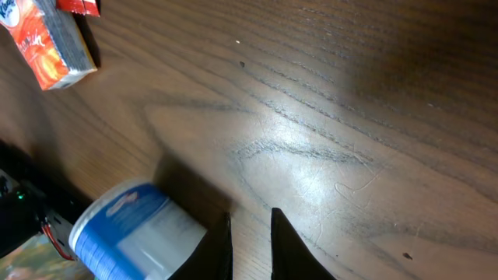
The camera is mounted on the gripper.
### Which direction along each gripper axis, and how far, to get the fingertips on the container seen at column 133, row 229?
Left by 8.6 centimeters; down by 6.9 centimeters; forward by 7.1 centimeters

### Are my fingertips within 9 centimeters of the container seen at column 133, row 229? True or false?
False

